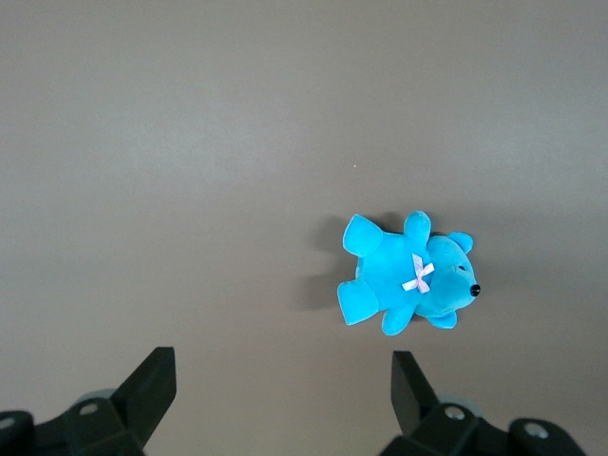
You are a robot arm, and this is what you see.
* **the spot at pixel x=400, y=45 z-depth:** 19.6 inches.
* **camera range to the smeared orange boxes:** No smeared orange boxes in view.
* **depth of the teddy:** 19.5 inches.
